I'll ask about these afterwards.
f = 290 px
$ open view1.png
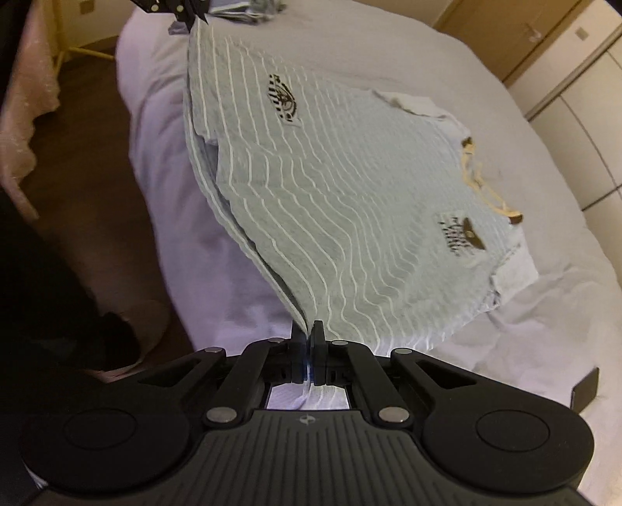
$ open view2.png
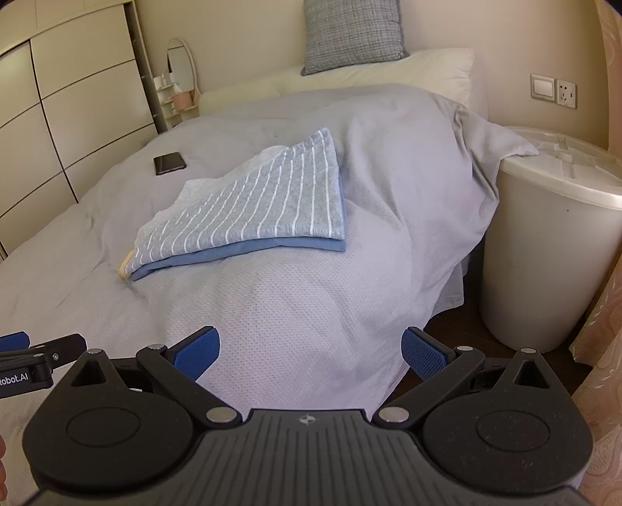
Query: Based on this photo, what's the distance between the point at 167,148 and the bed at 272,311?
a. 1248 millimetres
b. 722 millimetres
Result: b
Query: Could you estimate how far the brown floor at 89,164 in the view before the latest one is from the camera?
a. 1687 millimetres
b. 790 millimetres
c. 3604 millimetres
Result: b
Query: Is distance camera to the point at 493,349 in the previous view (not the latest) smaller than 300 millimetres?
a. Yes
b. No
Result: b
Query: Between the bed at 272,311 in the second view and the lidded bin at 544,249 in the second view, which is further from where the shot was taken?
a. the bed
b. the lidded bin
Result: b
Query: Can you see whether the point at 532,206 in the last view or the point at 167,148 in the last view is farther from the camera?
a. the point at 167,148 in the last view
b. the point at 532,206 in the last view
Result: a
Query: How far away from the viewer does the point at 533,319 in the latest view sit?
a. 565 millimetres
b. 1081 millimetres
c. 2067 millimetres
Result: a
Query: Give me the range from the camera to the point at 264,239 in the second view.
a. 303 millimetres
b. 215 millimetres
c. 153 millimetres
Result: a
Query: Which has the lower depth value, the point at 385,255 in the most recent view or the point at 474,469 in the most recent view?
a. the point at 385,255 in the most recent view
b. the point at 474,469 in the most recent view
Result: b
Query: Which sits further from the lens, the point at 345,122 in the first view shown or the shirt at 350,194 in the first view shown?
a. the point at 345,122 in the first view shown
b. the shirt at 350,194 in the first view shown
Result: a
